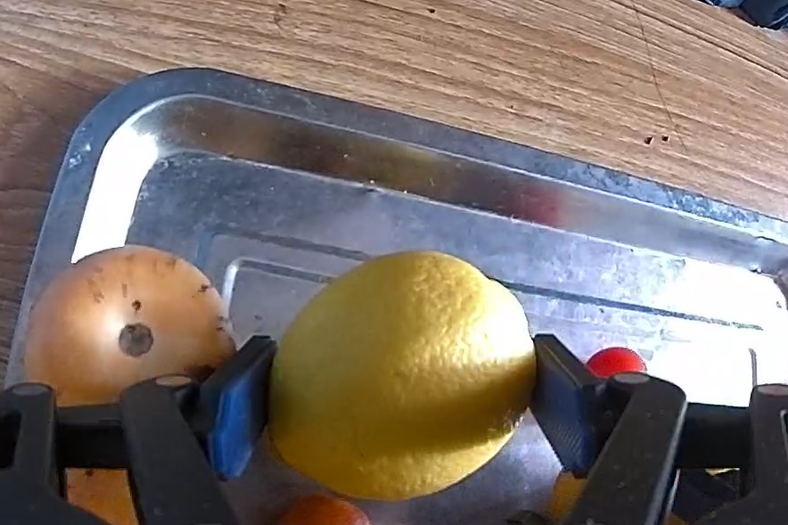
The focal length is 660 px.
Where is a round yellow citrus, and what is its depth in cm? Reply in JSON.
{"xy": [403, 374], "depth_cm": 11.5}
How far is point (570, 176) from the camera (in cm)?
21.1
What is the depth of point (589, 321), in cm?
21.0
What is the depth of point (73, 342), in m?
0.122
